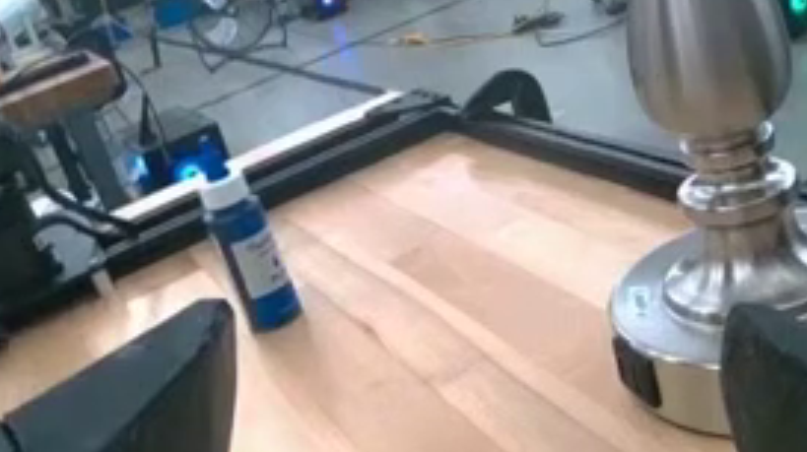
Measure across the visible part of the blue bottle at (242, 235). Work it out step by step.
Actual size ~ 9.5 cm
Edges: (220, 179), (278, 325)
Size in the image = sqrt((278 - 220)**2 + (325 - 179)**2) = 157 px
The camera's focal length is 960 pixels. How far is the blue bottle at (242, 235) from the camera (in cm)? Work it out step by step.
Distance from the camera = focal length * actual size / size in the image = 960 * 9.5 / 157 = 58.1 cm
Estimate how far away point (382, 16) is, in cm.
426.4
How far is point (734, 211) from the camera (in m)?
0.388
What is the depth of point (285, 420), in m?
0.487
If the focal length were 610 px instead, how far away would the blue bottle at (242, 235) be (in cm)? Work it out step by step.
Distance from the camera = focal length * actual size / size in the image = 610 * 9.5 / 157 = 36.9 cm
